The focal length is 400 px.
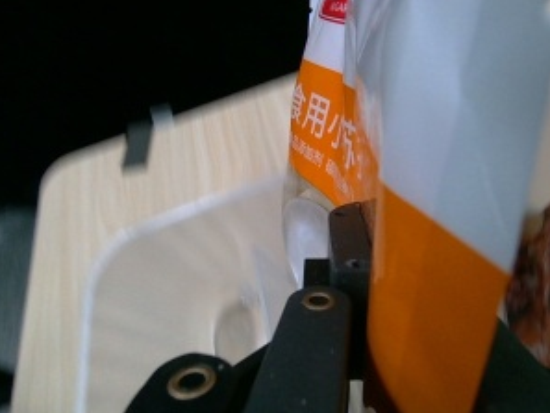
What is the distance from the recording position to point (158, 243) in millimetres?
187

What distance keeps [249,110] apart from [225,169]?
0.058 meters

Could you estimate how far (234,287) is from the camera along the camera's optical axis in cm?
23.9

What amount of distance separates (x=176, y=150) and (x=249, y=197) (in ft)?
0.571

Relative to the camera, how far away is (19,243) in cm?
123.8

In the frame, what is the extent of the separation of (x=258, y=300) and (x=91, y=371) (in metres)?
0.105

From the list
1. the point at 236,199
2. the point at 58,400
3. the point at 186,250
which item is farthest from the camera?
the point at 58,400

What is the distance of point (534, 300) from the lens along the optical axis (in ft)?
0.573

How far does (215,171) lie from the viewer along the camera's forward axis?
0.311m

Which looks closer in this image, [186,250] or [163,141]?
[186,250]

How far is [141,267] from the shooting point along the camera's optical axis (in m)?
0.189

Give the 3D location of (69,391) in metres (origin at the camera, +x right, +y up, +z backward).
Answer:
(-0.123, -0.112, -0.257)

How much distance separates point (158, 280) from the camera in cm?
20.0

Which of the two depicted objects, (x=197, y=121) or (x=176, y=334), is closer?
(x=176, y=334)

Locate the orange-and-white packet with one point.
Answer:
[412, 289]

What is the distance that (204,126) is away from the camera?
33.7cm

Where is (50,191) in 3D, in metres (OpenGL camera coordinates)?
(-0.180, 0.012, -0.349)

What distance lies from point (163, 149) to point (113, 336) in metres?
0.194
